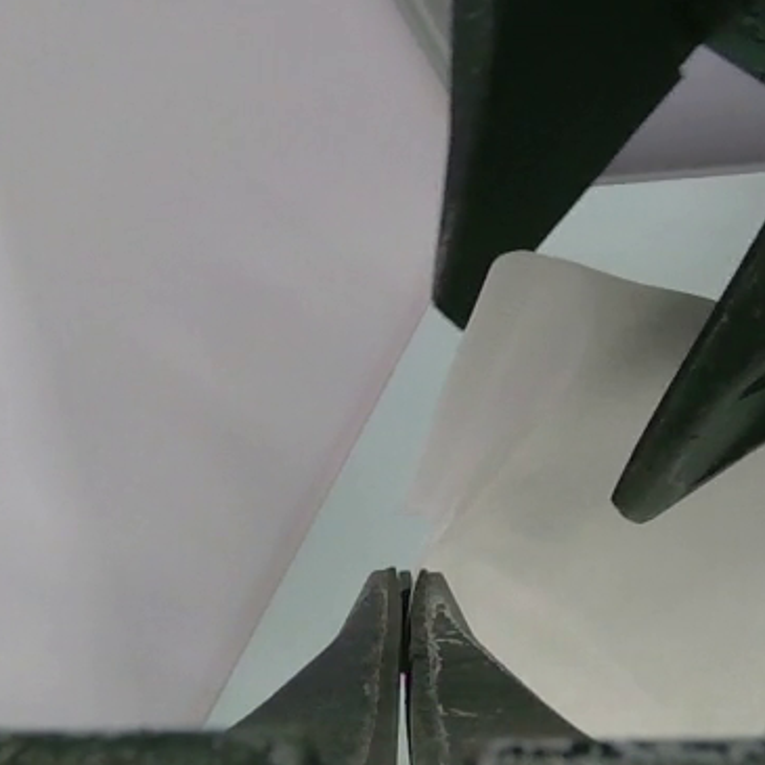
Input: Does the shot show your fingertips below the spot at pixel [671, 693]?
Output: No.
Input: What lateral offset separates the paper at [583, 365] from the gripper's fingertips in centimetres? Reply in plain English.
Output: Approximately 3.1 centimeters to the right.
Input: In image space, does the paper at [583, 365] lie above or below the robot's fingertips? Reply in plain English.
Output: The paper at [583, 365] appears above the robot's fingertips in the image.
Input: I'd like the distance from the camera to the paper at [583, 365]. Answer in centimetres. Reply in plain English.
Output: The depth is 14.4 centimeters.
